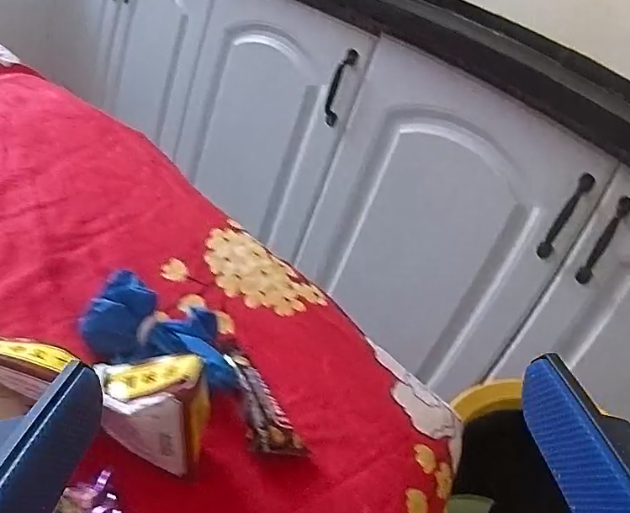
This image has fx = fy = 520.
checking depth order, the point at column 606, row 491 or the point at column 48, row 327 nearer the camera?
The point at column 606, row 491.

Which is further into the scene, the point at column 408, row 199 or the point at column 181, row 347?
The point at column 408, row 199.

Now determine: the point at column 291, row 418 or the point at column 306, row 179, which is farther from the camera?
The point at column 306, row 179.

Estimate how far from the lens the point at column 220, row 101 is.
98.3 cm.

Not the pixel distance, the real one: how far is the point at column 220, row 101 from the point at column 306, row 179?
26.4 cm.

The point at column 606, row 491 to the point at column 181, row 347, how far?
21.8 cm.

